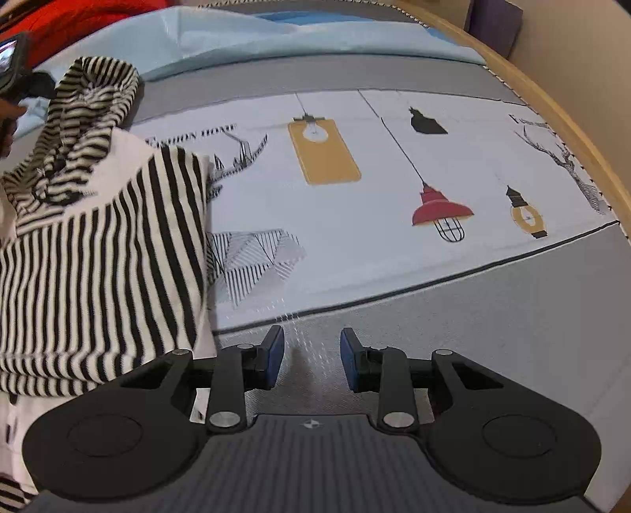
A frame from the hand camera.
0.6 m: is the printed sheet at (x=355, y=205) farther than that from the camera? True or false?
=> False
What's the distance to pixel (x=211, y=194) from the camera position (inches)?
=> 10.7 in
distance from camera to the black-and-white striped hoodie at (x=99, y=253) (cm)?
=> 22.3 cm
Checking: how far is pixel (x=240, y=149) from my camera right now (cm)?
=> 30.5 cm
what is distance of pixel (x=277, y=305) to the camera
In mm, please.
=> 220 mm
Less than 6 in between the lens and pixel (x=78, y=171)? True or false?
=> False
